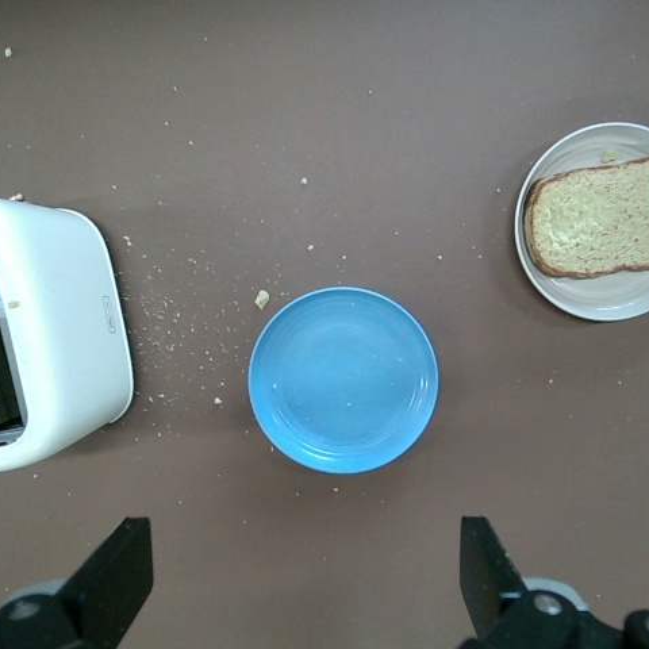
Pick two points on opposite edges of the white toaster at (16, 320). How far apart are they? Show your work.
True size ≈ 20.9 cm
Edge pixels: (2, 200), (33, 462)
Apparent size = √((33 - 2)² + (462 - 200)²) = 264 px
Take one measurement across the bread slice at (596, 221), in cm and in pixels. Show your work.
True size ≈ 10.9 cm
Edge pixels: (590, 168), (602, 275)
Apparent size = √((602 - 590)² + (275 - 168)²) = 108 px
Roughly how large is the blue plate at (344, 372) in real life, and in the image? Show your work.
True size ≈ 19.7 cm
Edge pixels: (249, 379), (437, 379)
Apparent size = 437 - 249 = 188 px
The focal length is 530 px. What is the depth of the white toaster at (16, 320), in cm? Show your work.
Distance from the camera = focal length × true size / apparent size = 530 × 20.9 / 264 = 42.0 cm
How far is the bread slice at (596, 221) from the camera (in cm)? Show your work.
Distance from the camera = focal length × true size / apparent size = 530 × 10.9 / 108 = 53.5 cm
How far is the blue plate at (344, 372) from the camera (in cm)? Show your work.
Distance from the camera = focal length × true size / apparent size = 530 × 19.7 / 188 = 55.5 cm
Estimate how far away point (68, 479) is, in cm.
58.4
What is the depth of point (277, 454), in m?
0.579
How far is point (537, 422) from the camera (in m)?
0.573
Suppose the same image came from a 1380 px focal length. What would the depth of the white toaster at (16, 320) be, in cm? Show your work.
Distance from the camera = focal length × true size / apparent size = 1380 × 20.9 / 264 = 109.2 cm
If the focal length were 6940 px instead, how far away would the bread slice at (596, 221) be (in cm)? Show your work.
Distance from the camera = focal length × true size / apparent size = 6940 × 10.9 / 108 = 700.4 cm
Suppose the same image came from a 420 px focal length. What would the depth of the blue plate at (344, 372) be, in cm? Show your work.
Distance from the camera = focal length × true size / apparent size = 420 × 19.7 / 188 = 44.0 cm
